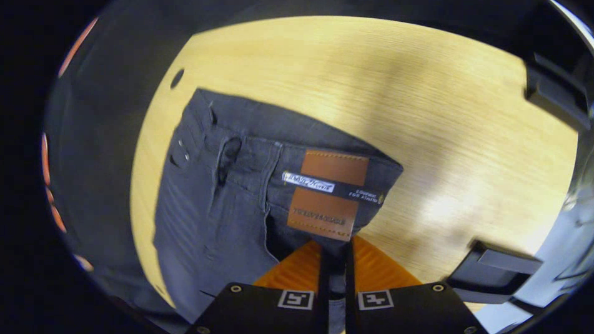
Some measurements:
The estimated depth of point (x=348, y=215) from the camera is 11.7 cm.
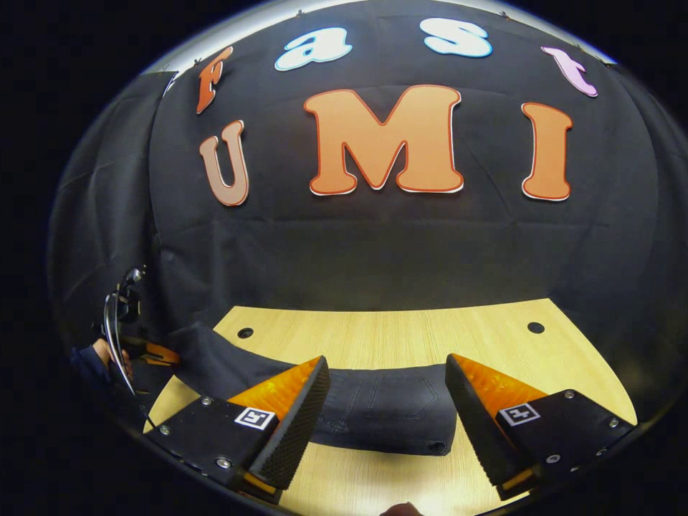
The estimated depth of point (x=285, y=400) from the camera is 9.1 cm.
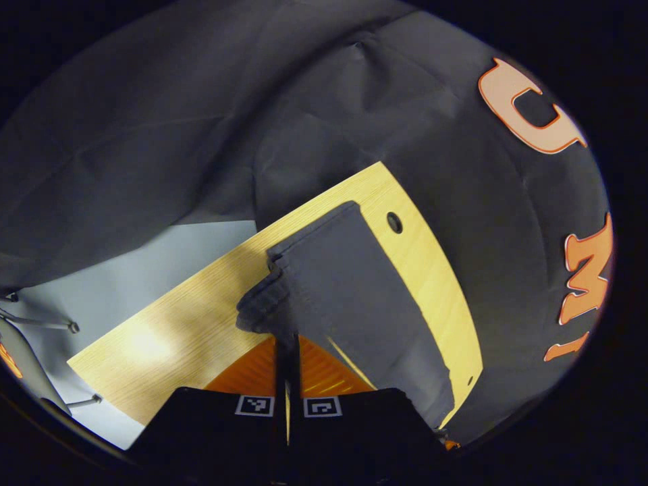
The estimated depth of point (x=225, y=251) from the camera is 95.7 cm.
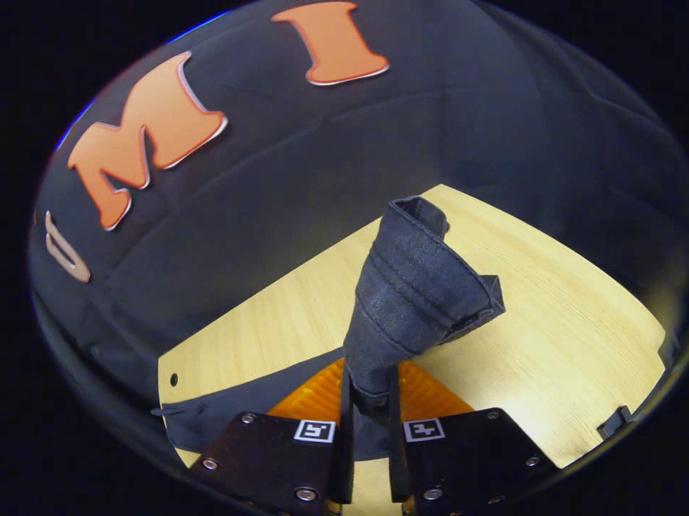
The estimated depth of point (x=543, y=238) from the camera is 32.1 cm.
